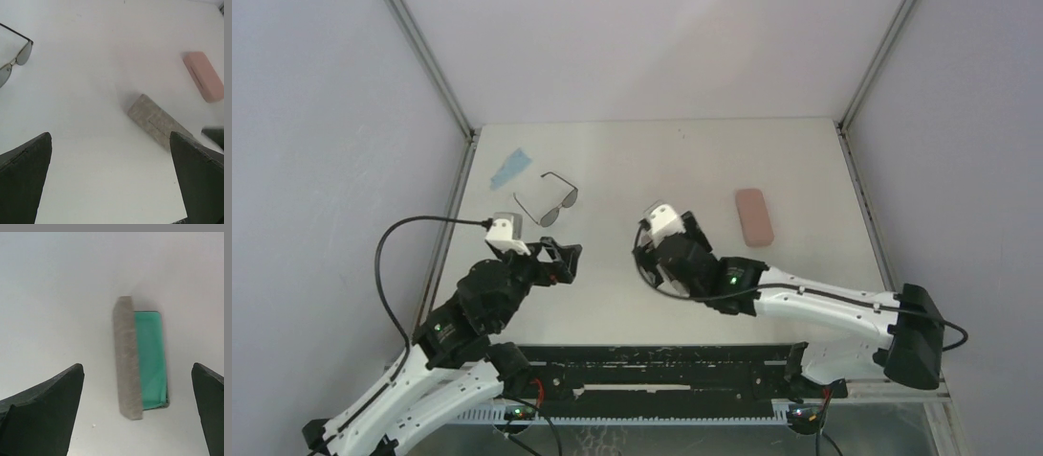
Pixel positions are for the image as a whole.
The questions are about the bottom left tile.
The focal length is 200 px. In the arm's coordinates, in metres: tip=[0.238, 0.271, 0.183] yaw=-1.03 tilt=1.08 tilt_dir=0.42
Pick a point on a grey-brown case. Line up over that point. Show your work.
Grey-brown case: pixel (127, 358)
Where the gripper would land: (114, 373)
Error right in the image ≈ 0.009 m
Error up in the image ≈ 0.018 m
Image right, in the arm's axes = (cos(yaw), sin(yaw)) = (cos(-1.03), sin(-1.03)) = (0.515, -0.857)
Image up, in the arm's axes = (-sin(yaw), cos(yaw)) = (0.857, 0.515)
Move = error right × image right + error up × image up = 0.009 × (0.515, -0.857) + 0.018 × (0.857, 0.515) = (0.020, 0.002) m
Target = tip + move = (0.238, 0.271) + (0.020, 0.002) = (0.258, 0.273) m
Length of the move = √(0.020² + 0.002²) = 0.02010 m
Lined up to begin with (within 0.02 m)? 0.02010 ≥ 0.02, so no
